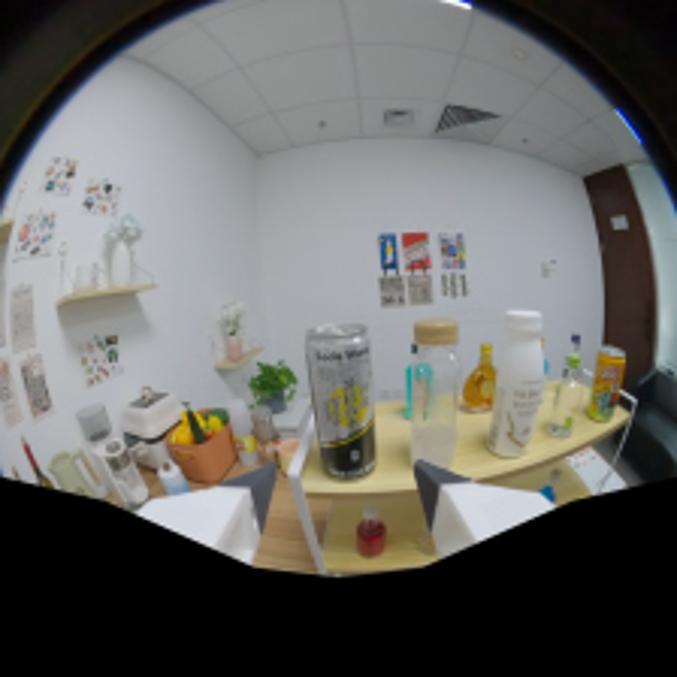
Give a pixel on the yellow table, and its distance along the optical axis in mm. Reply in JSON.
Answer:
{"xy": [500, 457], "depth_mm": 217}

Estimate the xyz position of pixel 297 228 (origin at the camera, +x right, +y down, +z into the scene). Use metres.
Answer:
(-0.323, -0.888, 1.941)

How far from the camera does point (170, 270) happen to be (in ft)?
3.219

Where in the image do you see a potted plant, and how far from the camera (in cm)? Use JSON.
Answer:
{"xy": [273, 385], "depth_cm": 142.2}

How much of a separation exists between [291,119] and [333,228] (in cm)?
95.3

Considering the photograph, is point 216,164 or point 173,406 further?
point 216,164

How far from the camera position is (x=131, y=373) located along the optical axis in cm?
74.0

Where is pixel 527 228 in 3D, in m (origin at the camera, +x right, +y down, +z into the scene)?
(1.650, -0.983, 1.700)

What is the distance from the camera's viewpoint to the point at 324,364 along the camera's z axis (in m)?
0.203

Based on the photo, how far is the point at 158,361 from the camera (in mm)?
906

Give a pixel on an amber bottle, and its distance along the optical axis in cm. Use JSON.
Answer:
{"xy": [482, 379], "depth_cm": 31.3}

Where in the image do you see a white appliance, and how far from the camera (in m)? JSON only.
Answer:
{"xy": [146, 415], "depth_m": 0.598}

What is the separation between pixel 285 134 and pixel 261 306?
1433 mm

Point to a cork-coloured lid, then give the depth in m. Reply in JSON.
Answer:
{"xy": [436, 333], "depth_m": 0.201}

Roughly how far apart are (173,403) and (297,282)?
1480mm

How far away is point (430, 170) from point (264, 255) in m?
1.541

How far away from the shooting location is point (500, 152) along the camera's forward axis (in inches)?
61.69

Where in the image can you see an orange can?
(605,382)

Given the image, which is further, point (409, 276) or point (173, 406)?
point (409, 276)

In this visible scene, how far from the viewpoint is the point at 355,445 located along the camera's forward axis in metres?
0.217

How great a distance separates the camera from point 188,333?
3.721ft

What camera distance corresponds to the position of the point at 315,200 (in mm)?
1880

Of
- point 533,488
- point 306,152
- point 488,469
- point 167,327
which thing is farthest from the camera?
point 306,152
